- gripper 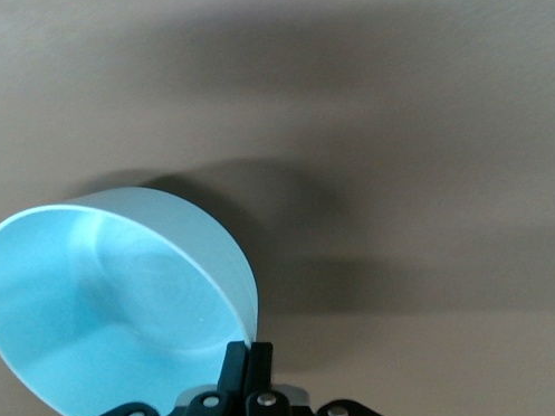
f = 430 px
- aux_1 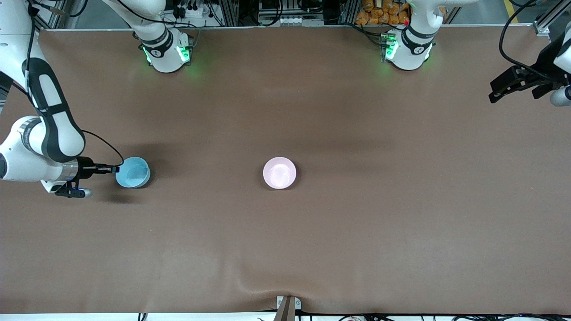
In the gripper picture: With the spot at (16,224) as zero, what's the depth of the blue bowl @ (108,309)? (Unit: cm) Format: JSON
{"estimate_cm": 5.4}
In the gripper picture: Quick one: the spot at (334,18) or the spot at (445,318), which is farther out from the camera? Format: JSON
{"estimate": "spot at (445,318)"}
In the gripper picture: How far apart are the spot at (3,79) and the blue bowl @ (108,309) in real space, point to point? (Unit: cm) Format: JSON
{"estimate_cm": 11.3}
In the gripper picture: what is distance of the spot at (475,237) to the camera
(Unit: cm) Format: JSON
{"estimate_cm": 17.1}
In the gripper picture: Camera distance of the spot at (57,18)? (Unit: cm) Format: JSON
{"estimate_cm": 17.2}
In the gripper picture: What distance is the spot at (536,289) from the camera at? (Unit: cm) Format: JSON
{"estimate_cm": 17.5}
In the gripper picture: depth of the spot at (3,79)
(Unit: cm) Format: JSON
{"estimate_cm": 19.0}
